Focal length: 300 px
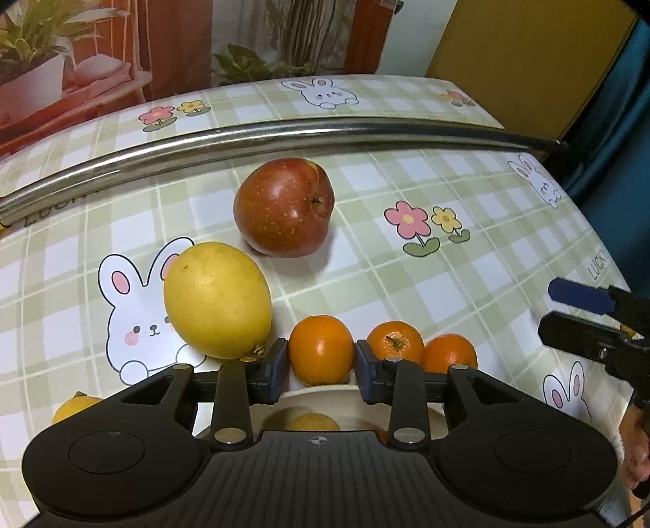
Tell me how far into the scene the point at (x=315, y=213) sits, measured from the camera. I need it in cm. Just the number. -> 16.9
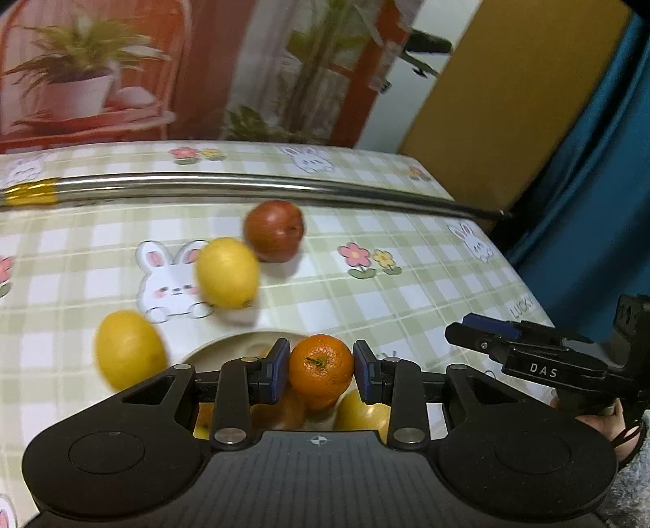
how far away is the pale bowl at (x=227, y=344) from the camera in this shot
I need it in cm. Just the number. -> 20.5
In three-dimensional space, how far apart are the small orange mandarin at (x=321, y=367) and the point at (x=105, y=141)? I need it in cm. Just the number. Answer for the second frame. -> 63.8
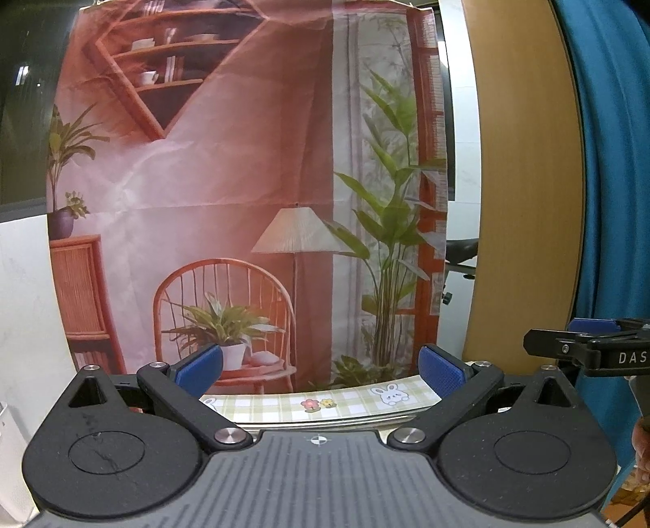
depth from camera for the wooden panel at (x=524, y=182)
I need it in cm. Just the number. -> 65.8
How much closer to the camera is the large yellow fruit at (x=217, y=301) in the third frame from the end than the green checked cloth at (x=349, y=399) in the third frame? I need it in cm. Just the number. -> 56.1
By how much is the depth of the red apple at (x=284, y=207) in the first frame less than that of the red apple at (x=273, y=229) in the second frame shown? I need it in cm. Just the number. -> 10.7
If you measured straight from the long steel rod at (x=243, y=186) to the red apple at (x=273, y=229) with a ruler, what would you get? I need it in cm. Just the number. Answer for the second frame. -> 10.5
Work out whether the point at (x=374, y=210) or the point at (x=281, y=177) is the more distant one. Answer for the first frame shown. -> point at (x=374, y=210)
